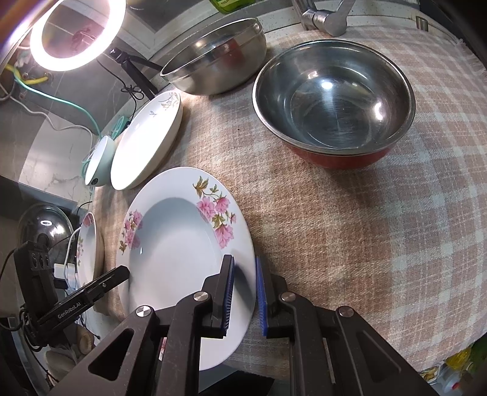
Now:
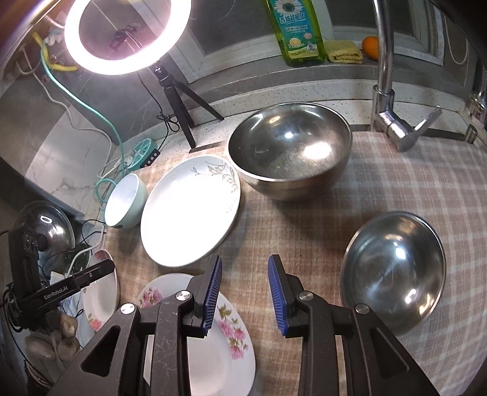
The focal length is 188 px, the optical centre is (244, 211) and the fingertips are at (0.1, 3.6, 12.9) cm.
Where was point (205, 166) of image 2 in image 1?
[159, 105]
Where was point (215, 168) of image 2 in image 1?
[167, 103]
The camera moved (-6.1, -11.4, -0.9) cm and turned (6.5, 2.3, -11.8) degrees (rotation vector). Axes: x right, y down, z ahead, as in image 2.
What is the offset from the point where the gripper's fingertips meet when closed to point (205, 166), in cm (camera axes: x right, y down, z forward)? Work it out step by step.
Match in image 1: (159, 105)
Lens distortion: too large to triangulate
Estimated depth ≈ 30.2 cm
Right of the camera ≈ -6.4 cm
Down from the camera ≈ -7.5 cm
From the fingertips = (right, down, depth) - fingertips = (-6.4, -7.5, 30.2) - (0.1, 3.6, 12.9) = (-6.5, -11.1, 17.3) cm
If I closed now, would that point be between the fingertips? no
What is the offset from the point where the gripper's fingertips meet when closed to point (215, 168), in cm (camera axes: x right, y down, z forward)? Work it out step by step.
Match in image 1: (167, 103)
Lens distortion: too large to triangulate
Estimated depth ≈ 29.4 cm
Right of the camera = (x - centre x) * depth / focal length = (215 - 244) * 29.4 / 188 = -4.5 cm
Down from the camera = (y - centre y) * depth / focal length = (168 - 211) * 29.4 / 188 = -6.7 cm
From the fingertips = (right, down, depth) - fingertips = (-4.5, -6.7, 29.4) - (0.1, 3.6, 12.9) = (-4.6, -10.3, 16.5) cm
If I closed now, would that point be between the fingertips? no
